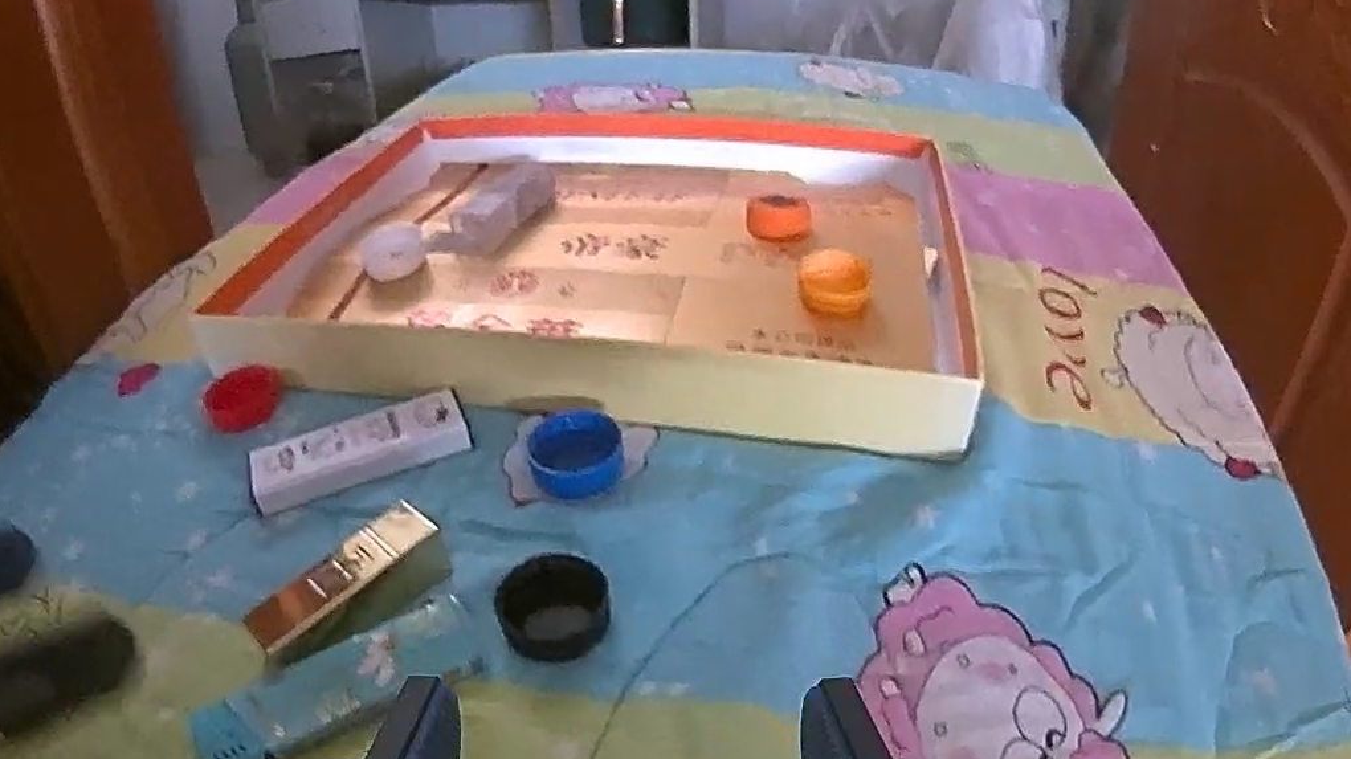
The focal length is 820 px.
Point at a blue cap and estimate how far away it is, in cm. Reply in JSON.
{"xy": [574, 452], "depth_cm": 25.8}
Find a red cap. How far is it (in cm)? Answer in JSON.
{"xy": [243, 398], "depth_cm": 29.1}
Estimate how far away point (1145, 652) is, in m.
0.194
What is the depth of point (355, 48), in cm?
175.0
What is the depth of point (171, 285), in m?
0.372
